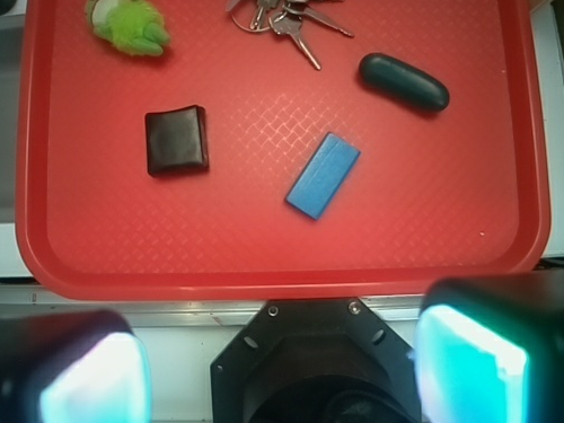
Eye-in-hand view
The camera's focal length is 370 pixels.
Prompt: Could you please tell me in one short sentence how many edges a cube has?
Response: A cube has twelve edges.

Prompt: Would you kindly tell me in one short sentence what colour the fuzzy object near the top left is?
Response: The fuzzy object is mostly bright lime green.

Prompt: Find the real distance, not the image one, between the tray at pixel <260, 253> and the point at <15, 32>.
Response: About 29.8cm

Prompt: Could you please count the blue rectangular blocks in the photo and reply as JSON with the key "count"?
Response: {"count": 1}

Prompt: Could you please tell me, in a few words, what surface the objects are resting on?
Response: A red plastic tray

